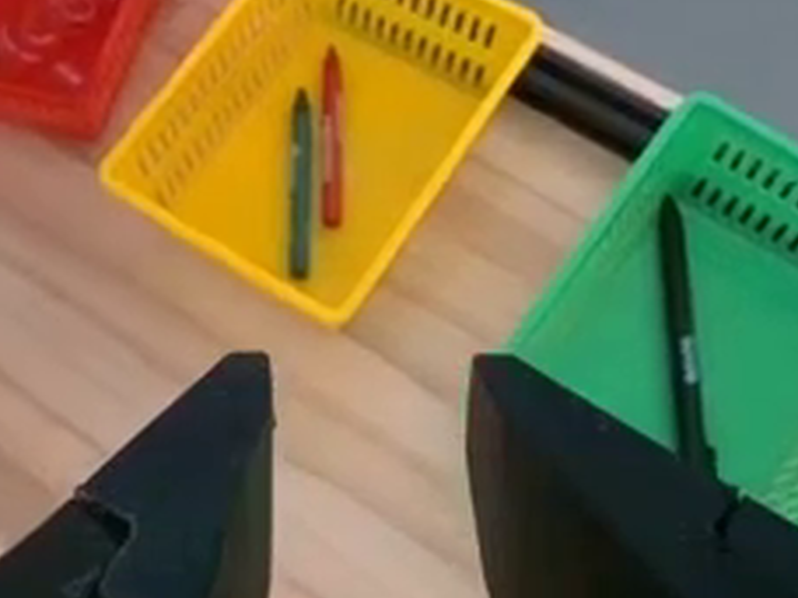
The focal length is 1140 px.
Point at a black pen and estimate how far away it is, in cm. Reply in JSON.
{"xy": [684, 358], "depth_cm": 43.5}
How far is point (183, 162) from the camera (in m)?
0.48
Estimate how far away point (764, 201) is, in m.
0.44
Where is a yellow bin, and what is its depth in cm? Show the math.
Location: (435, 40)
Opposite edges: (214, 28), (439, 183)
Apparent size = √((439 - 214)² + (183 - 28)²) = 273 px
Physical size ≈ 11.5 cm
Depth = focal length × physical size / apparent size = 1140 × 11.5 / 273 = 48.0 cm
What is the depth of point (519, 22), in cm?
45.6
